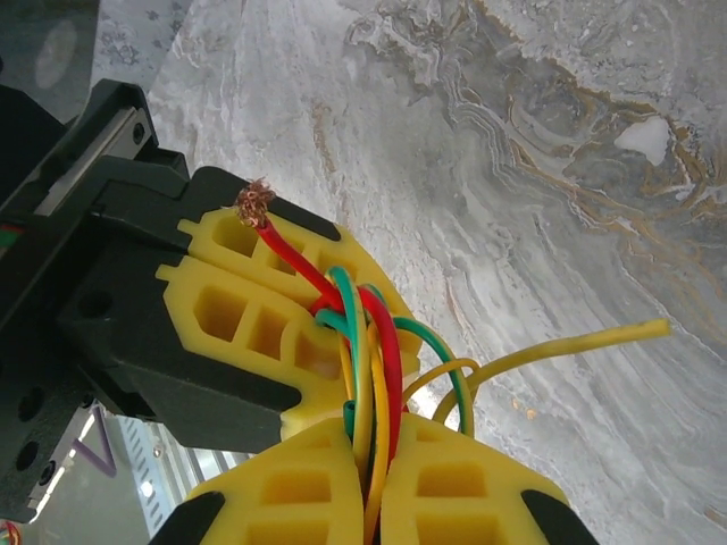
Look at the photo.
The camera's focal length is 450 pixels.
From the viewpoint of this photo, the surface at (83, 313) is 86 mm away.
The distance from the camera to the surface at (60, 202) is 99 mm.
The z-distance from the camera to the surface at (595, 419) is 178 mm.
Judging by eye, the surface at (419, 261) is 246 mm from the camera.
The surface at (462, 302) lies at roughly 225 mm from the camera.
From where the picture was taken, the surface at (60, 495) is about 494 mm away.
The range from the camera to the surface at (212, 265) is 97 mm.
Going straight from the surface at (83, 313) to the surface at (419, 261) covers 182 mm.
